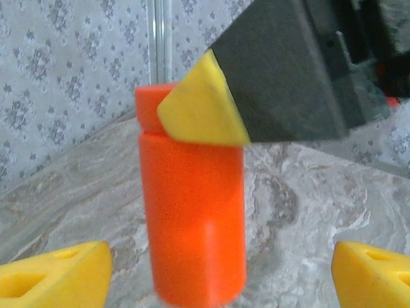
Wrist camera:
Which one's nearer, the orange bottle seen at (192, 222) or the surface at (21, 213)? the orange bottle seen at (192, 222)
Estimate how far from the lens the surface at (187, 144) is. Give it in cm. 12.4 cm
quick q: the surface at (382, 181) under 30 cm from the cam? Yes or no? no
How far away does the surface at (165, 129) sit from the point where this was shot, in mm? 124 mm
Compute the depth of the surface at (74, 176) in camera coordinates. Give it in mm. 513 mm
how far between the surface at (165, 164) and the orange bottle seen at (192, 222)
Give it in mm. 29 mm
